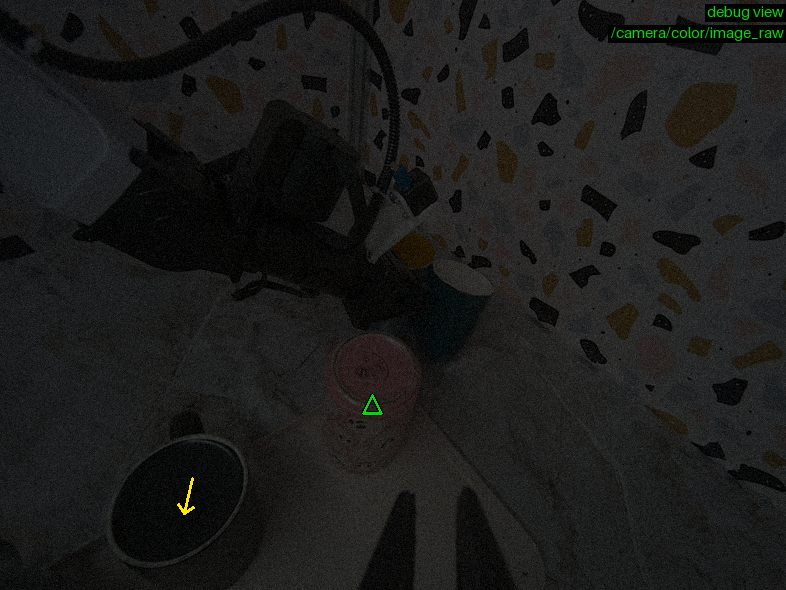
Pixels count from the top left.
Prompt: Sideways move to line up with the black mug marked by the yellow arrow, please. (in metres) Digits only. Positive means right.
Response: -0.165

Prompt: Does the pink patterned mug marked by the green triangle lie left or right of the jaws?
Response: left

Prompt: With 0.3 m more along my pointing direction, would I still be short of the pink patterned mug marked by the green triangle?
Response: No.

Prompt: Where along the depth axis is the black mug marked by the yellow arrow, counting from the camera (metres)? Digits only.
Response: 0.232

